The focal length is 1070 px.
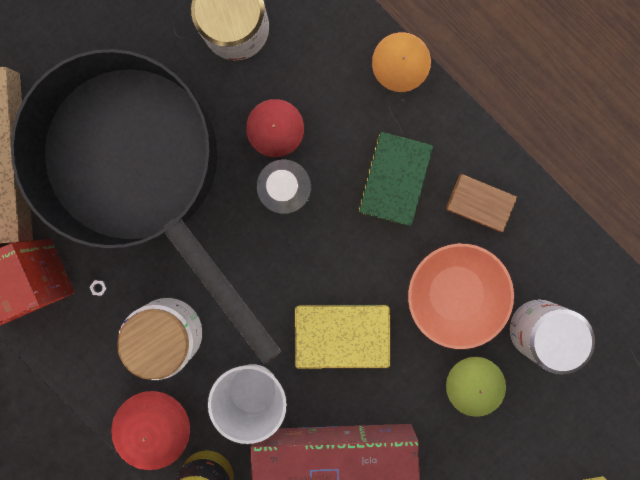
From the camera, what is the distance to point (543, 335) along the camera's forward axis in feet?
3.530

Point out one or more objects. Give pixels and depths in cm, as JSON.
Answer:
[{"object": "bowl", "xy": [461, 296], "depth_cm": 119.3}, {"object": "sponge", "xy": [395, 178], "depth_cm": 116.6}]

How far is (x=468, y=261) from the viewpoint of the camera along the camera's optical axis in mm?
1185

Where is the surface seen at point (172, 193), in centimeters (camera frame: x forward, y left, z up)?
(119.0, 16.4, 5.2)

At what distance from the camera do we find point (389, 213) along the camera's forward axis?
116.7 cm

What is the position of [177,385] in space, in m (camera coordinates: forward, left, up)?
(1.200, 0.160, -0.163)

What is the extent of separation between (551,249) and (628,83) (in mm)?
1036

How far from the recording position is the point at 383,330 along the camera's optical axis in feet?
3.843

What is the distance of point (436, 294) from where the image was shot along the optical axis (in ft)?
3.914

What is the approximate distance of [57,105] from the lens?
46.36 inches

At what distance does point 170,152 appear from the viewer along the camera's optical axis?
3.899 ft

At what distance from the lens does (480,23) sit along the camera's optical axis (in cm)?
211.3

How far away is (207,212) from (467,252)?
29.1cm

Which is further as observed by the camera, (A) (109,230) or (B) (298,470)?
(A) (109,230)

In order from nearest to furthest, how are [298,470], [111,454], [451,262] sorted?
1. [298,470]
2. [451,262]
3. [111,454]

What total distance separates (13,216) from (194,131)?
0.706 ft

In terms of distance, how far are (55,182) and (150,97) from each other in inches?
5.58

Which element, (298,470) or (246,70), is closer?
(298,470)
